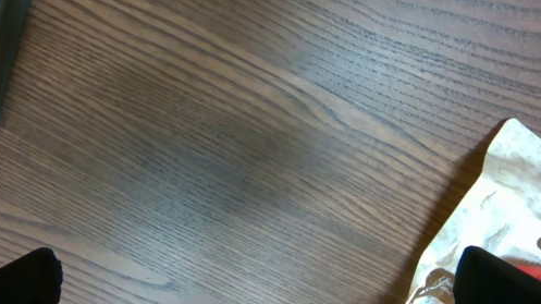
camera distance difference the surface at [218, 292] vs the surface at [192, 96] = 0.037 metres
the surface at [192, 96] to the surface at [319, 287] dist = 0.152 metres
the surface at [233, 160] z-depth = 0.218 metres
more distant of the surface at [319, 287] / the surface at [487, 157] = the surface at [319, 287]
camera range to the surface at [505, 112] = 0.213 metres
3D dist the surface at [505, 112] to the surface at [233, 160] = 0.162 metres
